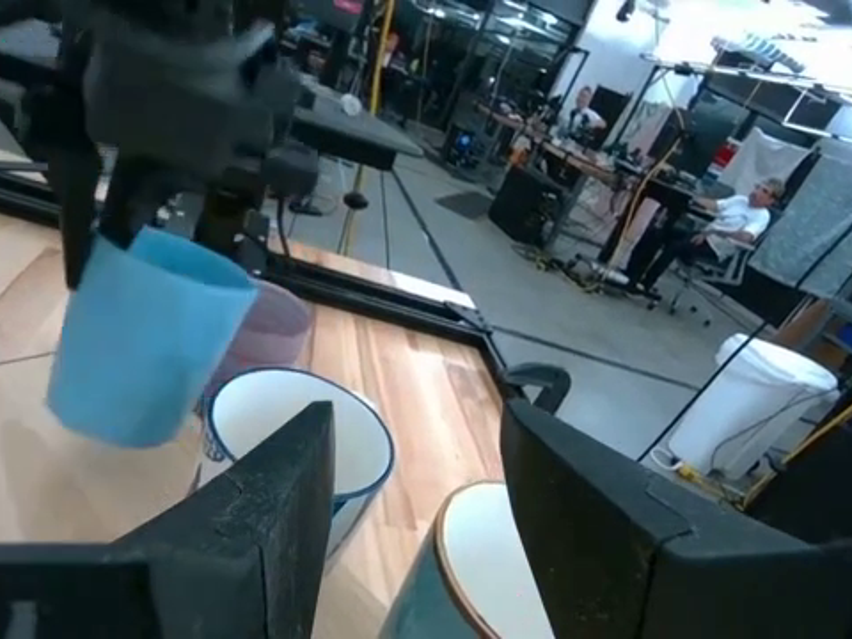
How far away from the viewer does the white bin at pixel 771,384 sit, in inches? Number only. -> 91.1
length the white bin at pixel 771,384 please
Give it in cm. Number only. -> 66.7
